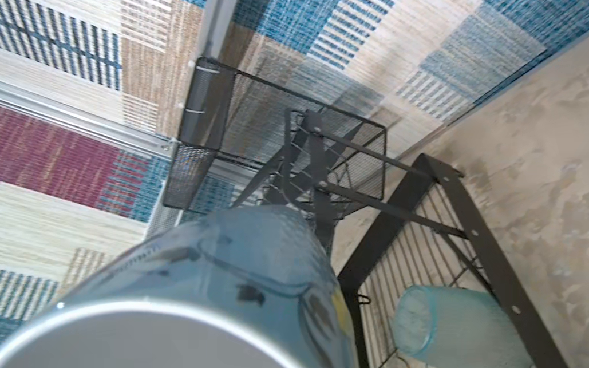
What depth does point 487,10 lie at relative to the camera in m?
0.443

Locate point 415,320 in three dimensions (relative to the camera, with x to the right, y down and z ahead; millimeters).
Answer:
(111, 116, 339)

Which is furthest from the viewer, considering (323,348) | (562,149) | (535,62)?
(535,62)

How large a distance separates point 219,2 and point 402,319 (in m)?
0.373

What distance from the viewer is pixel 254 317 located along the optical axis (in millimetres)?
79

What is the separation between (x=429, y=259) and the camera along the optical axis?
54.4 centimetres

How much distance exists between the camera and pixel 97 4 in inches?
22.79

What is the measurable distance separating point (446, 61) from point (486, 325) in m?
0.349

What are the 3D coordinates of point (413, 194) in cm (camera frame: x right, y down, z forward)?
(18.6, 1.6, 57.7)

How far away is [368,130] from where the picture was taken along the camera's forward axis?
65.7 cm

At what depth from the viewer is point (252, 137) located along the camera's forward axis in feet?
2.650

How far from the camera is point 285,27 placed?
21.53 inches

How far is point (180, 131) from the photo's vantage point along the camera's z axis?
0.769 m

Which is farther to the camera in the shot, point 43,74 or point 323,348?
point 43,74

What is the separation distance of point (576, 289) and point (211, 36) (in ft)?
1.602

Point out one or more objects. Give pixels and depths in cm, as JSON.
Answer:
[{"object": "frosted grey-teal tumbler", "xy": [458, 339], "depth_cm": 31.6}]

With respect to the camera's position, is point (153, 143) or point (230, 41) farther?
point (153, 143)

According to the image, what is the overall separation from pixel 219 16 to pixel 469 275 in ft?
1.380
